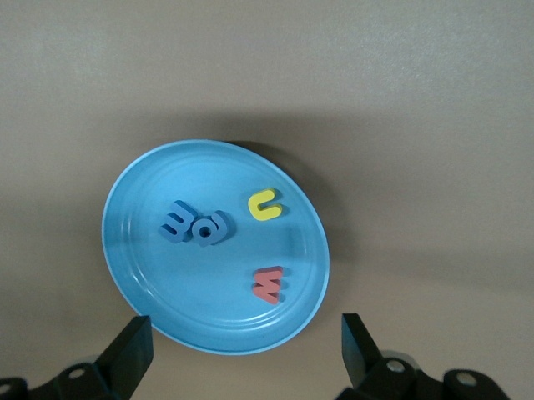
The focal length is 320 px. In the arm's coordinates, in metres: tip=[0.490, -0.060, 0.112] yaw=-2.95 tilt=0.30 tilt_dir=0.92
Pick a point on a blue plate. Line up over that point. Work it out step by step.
Blue plate: pixel (193, 287)
Spot straight below the gripper: (284, 231)
Gap right in the picture ≈ -0.087 m
Gap up in the picture ≈ -0.066 m
Picture right, in the arm's axes = (cos(yaw), sin(yaw)) = (cos(-2.95), sin(-2.95)) = (-0.982, -0.190)
Picture up, in the arm's axes = (-sin(yaw), cos(yaw)) = (0.190, -0.982)
Move = gap right × picture right + gap up × picture up = -0.087 × (-0.982, -0.190) + (-0.066) × (0.190, -0.982) = (0.073, 0.081) m
Target = tip + move = (0.490, -0.060) + (0.073, 0.081) = (0.563, 0.021) m
Length of the move = √(0.073² + 0.081²) = 0.109 m
Lined up before the move (within 0.02 m)? 0.109 ≥ 0.02, so no
